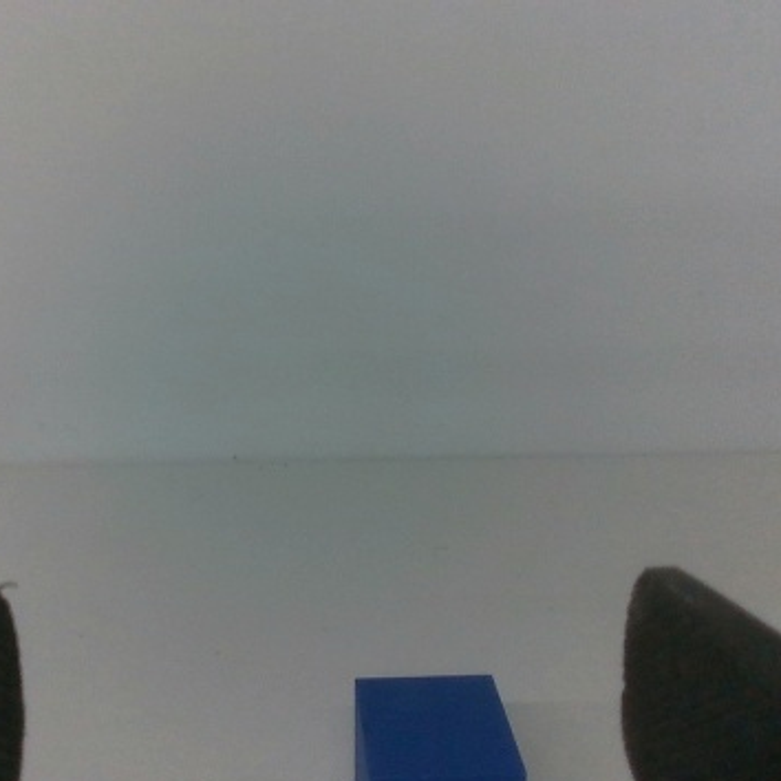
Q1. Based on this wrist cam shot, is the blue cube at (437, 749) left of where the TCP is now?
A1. No.

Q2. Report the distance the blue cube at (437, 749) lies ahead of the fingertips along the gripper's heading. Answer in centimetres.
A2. Roughly 16.7 centimetres.

